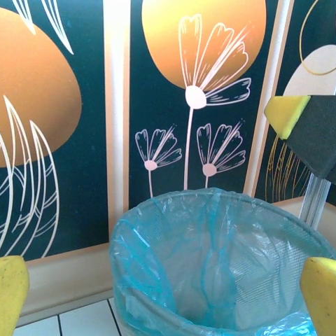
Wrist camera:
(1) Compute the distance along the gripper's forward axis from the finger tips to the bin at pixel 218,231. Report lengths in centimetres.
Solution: Close to 28.8 centimetres.
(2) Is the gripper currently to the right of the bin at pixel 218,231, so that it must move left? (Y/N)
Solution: N
